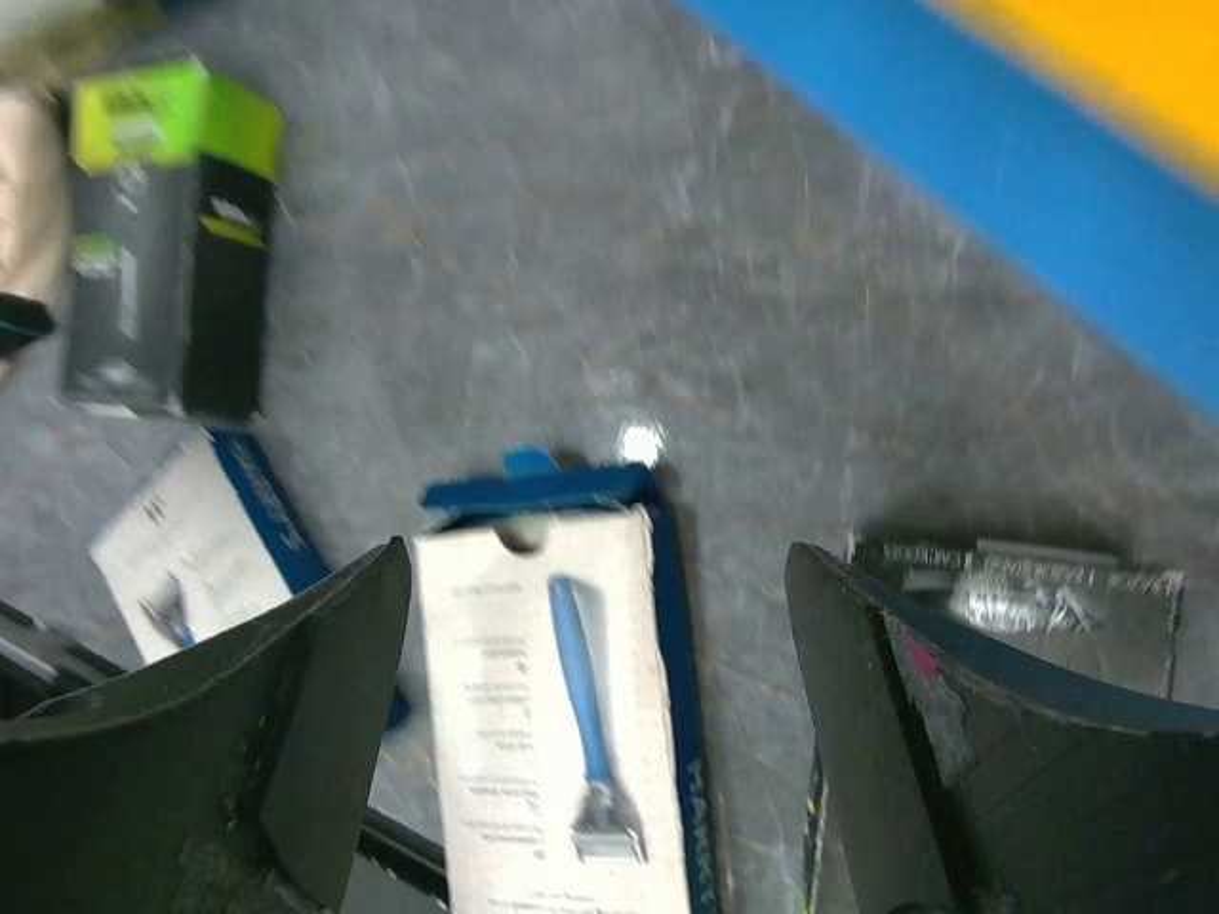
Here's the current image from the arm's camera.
(1) What would the black-and-lime box measure tip to tip?
Solution: 7.3 inches
(2) Can I get the width of the black-and-lime box?
Solution: 4.3 inches
